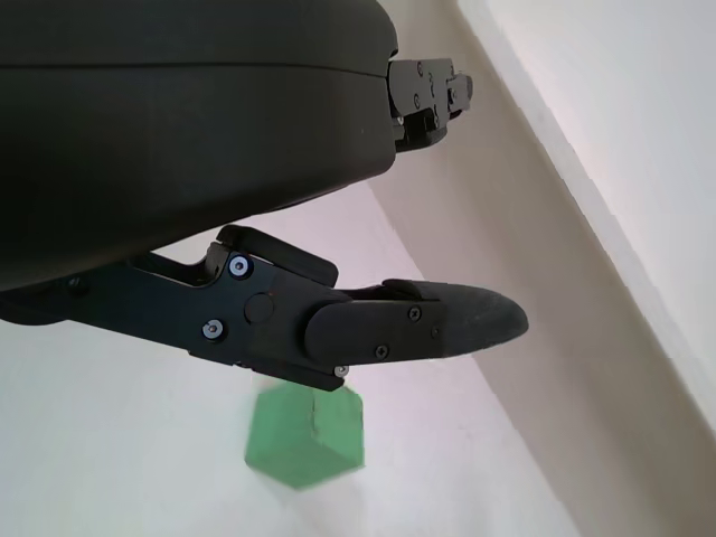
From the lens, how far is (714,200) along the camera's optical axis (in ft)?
1.535

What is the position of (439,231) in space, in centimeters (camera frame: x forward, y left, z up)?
(56.3, -10.5, 4.3)

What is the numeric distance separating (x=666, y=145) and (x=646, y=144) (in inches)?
0.77

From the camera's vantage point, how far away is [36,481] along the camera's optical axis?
0.158 metres

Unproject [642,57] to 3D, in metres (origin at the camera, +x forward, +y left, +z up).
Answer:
(0.458, -0.301, 0.218)

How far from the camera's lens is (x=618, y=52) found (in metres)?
0.462

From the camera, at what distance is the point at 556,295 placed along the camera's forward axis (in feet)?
1.721

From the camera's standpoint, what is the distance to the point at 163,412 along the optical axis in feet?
0.708

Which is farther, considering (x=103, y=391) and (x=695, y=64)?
(x=695, y=64)

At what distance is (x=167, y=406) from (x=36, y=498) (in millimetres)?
67

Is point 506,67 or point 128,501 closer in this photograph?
point 128,501

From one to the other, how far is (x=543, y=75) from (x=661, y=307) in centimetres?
29.3

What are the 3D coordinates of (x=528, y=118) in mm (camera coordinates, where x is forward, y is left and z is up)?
(487, -191, 163)

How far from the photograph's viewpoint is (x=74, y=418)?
0.180 metres

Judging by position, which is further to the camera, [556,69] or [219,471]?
[556,69]

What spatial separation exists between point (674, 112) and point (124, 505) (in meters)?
0.578

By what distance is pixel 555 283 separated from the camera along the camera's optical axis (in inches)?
20.59

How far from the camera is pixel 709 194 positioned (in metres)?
0.468

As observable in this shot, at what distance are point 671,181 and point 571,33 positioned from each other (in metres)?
0.195

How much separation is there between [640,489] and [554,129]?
0.473 metres

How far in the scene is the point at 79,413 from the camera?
183mm
